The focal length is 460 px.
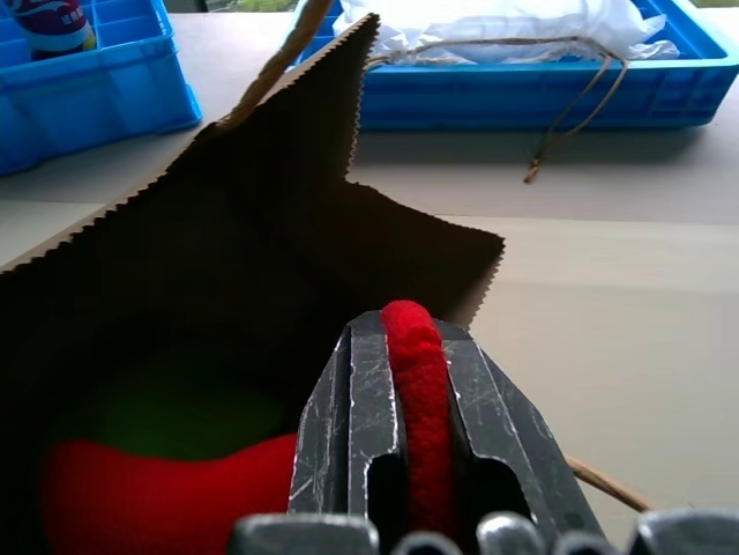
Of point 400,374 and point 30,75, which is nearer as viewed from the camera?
point 400,374

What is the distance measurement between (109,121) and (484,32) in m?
0.342

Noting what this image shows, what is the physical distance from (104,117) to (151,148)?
1.87 inches

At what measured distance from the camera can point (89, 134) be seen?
0.417 m

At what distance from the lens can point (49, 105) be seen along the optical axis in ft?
1.263

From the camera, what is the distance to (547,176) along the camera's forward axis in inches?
13.06

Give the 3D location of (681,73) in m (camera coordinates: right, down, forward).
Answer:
(0.242, -0.155, 0.342)

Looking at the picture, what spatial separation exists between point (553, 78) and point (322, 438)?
0.372 meters

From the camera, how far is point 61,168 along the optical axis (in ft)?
1.350

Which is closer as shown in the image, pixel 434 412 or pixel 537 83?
pixel 434 412

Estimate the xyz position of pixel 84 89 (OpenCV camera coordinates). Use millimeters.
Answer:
(-241, -161, 386)

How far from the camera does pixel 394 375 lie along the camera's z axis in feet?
0.222

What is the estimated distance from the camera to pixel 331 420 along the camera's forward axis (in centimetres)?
6.3

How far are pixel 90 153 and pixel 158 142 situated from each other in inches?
2.52

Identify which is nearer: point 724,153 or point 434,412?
point 434,412

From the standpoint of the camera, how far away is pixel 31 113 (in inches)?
15.13

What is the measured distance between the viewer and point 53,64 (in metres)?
0.361

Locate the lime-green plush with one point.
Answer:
[173, 422]
